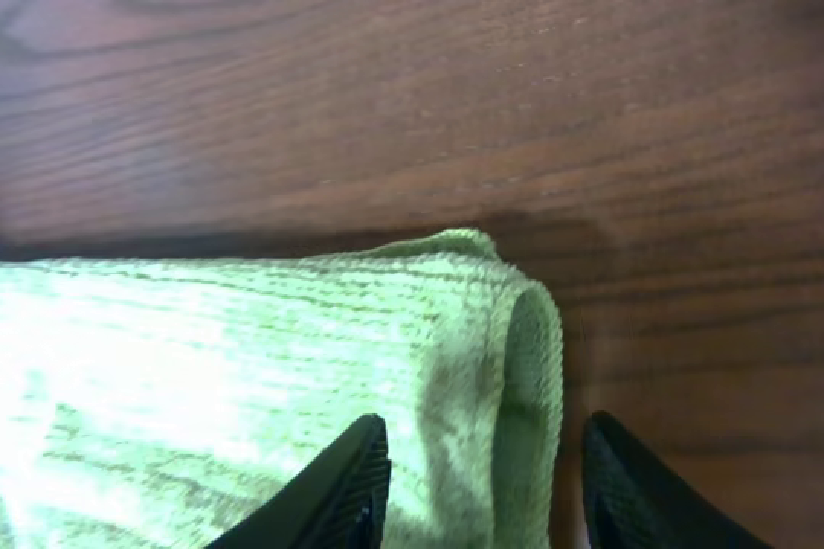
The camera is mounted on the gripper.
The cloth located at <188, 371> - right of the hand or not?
No.
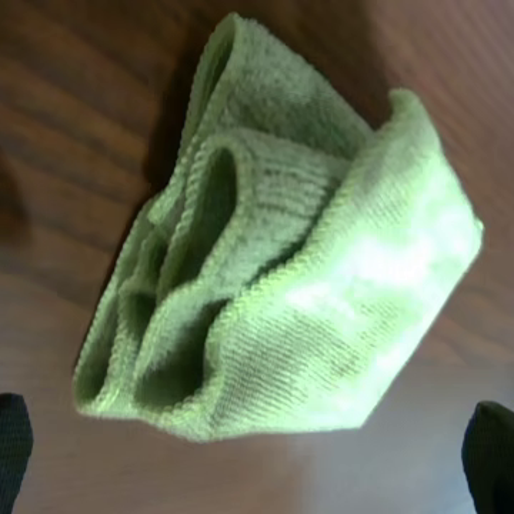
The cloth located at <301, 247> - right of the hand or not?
Yes.
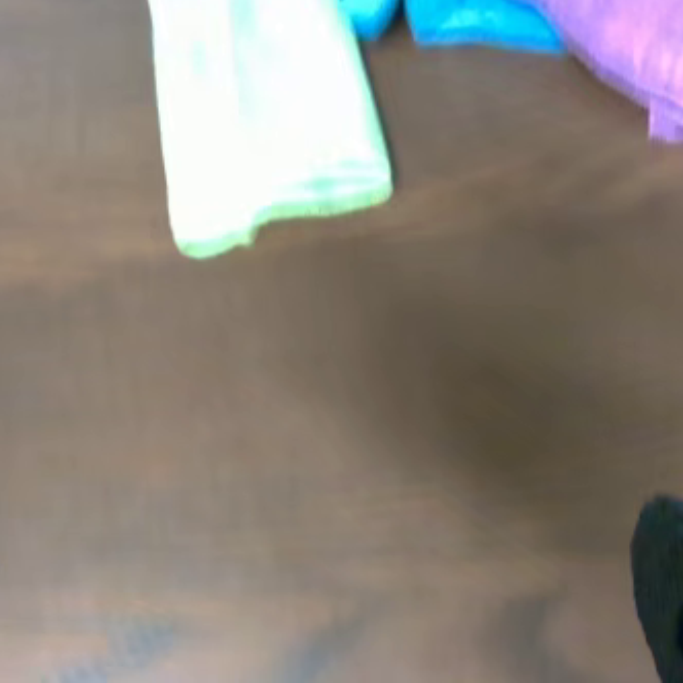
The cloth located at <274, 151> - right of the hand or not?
No.
